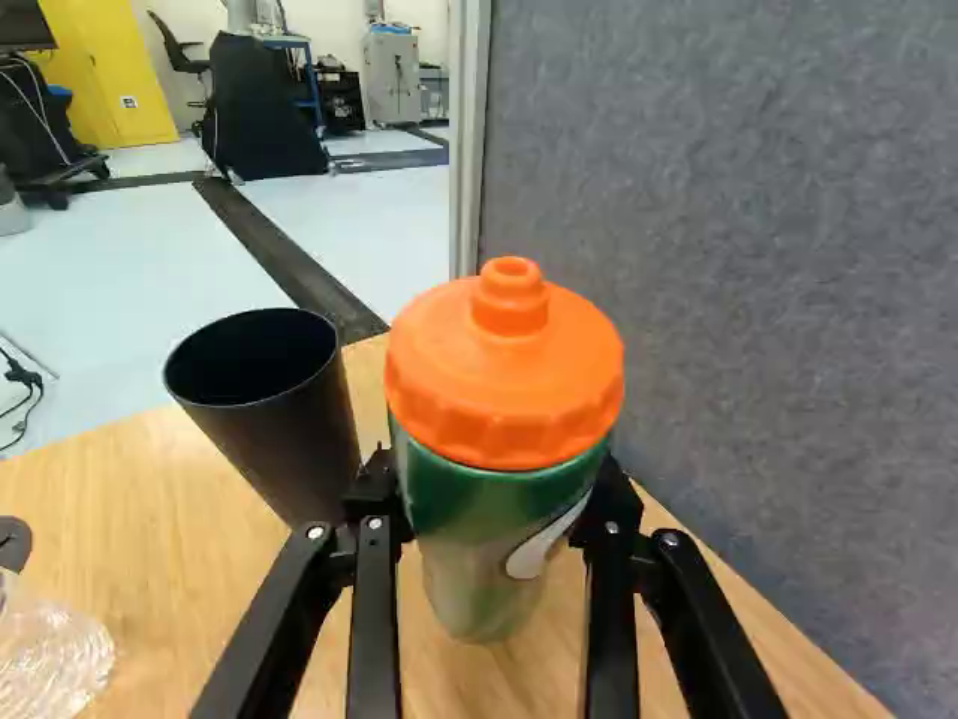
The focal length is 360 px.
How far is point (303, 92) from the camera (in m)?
4.152
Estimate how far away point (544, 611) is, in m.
0.267
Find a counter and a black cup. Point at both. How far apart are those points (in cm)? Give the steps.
Counter: pixel (165, 541), depth ≈ 28.1 cm
Black cup: pixel (277, 426), depth ≈ 19.5 cm
Offset across the image ≈ 18.1 cm
Depth offset = 28.1 - 19.5 = 8.6 cm
Straight-line distance = √(offset across the image² + depth offset²) = √(18.1² + 8.6²) = 20.0 cm
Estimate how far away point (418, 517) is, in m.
0.104
